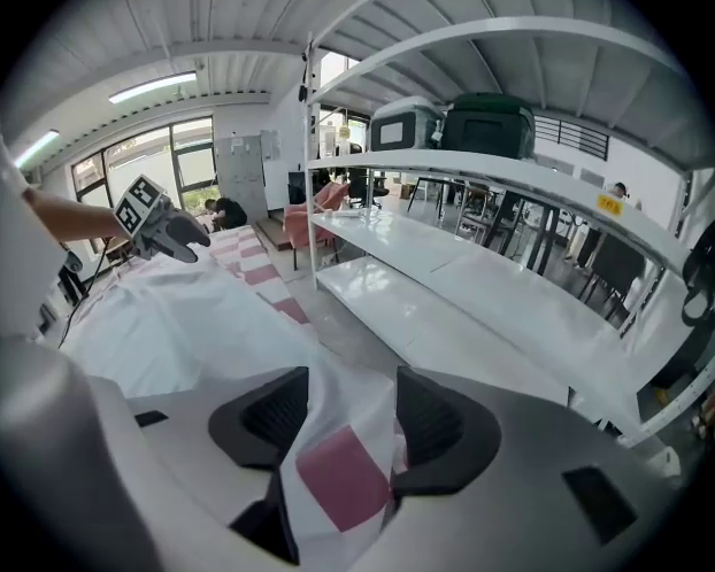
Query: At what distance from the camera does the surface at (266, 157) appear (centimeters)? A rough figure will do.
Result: about 280cm
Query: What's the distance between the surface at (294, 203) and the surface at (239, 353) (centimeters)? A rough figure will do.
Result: about 408cm
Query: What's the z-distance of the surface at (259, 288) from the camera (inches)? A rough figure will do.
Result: about 11in
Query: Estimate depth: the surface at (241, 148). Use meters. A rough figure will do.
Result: about 2.38m
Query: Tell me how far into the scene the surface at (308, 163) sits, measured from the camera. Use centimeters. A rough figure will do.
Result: about 97cm
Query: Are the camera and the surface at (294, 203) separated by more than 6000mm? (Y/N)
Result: N
